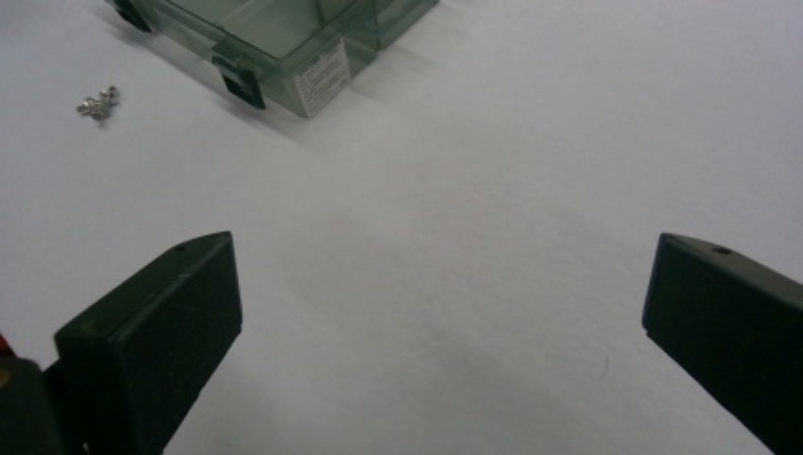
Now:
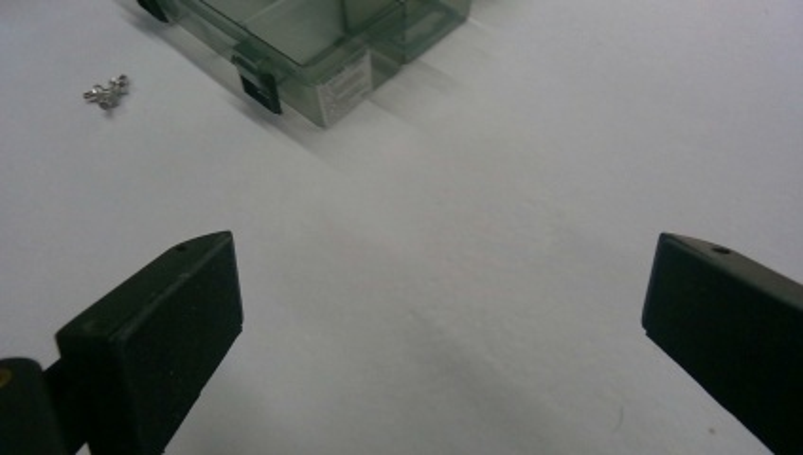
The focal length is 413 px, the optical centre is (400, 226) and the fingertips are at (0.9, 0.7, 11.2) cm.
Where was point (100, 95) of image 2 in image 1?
[92, 107]
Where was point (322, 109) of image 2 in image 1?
[303, 99]
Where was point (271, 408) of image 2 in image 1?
[278, 401]
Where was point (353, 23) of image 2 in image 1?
[328, 15]
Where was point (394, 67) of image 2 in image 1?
[371, 53]
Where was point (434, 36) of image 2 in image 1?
[406, 19]
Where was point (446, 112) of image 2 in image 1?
[424, 93]
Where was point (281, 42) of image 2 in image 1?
[257, 39]
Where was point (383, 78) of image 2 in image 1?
[361, 65]
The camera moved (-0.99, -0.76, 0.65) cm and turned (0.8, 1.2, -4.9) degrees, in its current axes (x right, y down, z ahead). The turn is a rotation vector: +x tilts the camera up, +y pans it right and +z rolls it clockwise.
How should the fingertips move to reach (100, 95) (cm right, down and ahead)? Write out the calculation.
In image 1: (92, 107)
Lens distortion: small
With the camera's turn undone = (92, 107) rotated by (-0.8, -1.2, 4.9) degrees = (91, 85)
Shift in y = 85 - 95 = -10 px
Pixels from centre = 85 - 226 = -141 px
Depth = (focal length · move down - pixels from centre · move ahead) / shift = (413 · (-0.76) - (-141) · 0.65) / (-10) = (-313.88 - (-91.65)) / (-10) = -222.23 / (-10) = 22.2 cm
Right of the camera ≈ -16.3 cm
Down from the camera ≈ -7.2 cm
Offset = (right, down, depth) - fingertips = (-16.3, -7.2, 22.2) - (0.9, 0.7, 11.2) = (-17.2, -7.9, 11.0) cm
Between the fingers? no
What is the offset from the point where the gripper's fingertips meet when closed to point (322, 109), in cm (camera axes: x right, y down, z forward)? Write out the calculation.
In image 1: (303, 99)
Lens distortion: small
With the camera's turn undone = (303, 99) rotated by (-0.8, -1.2, 4.9) degrees = (305, 96)
Shift in x = 305 - 322 = -17 px
Pixels from centre = 305 - 400 = -95 px
Depth = (focal length · move right - pixels from centre · move ahead) / shift = (413 · (-0.99) - (-95) · 0.65) / (-17) = (-408.87 - (-61.75)) / (-17) = -347.12 / (-17) = 20.4 cm
Right of the camera = (x - centre x) · depth / focal length = (322 - 400) · 20.4 / 413 = -3.9 cm
Down from the camera = (y - centre y) · depth / focal length = (109 - 226) · 20.4 / 413 = -5.8 cm
Offset = (right, down, depth) - fingertips = (-3.9, -5.8, 20.4) - (0.9, 0.7, 11.2) = (-4.8, -6.5, 9.2) cm
Between the fingers? no
